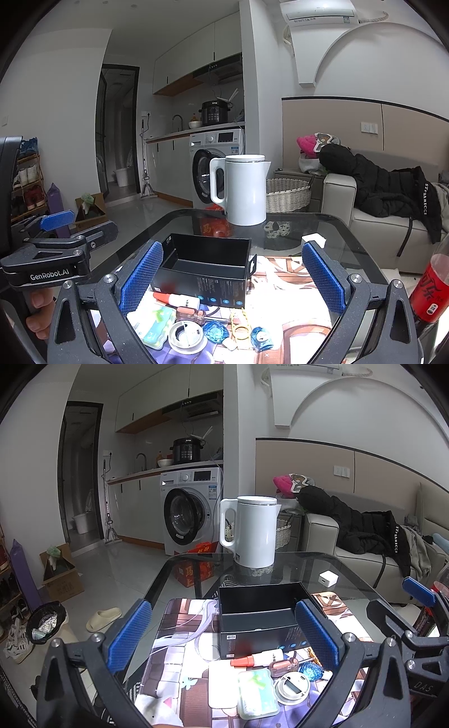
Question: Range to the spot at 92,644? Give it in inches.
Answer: 2.1 inches.

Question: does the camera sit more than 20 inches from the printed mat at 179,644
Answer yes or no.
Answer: No.

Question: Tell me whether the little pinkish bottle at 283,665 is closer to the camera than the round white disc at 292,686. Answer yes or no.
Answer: No.

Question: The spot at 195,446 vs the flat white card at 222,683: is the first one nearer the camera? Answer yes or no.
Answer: No.

